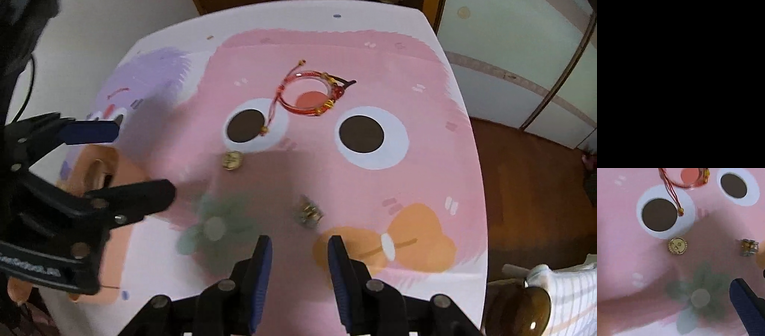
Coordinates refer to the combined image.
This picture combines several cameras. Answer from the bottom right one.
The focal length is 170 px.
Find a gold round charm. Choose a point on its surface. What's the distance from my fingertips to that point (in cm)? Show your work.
Where the fingertips would meet: at (657, 276), depth ≈ 13.1 cm
Gold round charm: at (676, 246), depth ≈ 18.2 cm
Forward = object depth - fingertip depth = 18.2 - 13.1 = 5.1 cm
Right of the fingertips ≈ 2.1 cm
Down from the fingertips ≈ -1.9 cm
Straight-line distance = √(forward² + right² + down²) = √(5.1² + 2.1² + (-1.9)²) = 5.8 cm
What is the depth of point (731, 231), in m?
0.191
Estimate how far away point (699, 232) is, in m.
0.190
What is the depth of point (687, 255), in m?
0.183
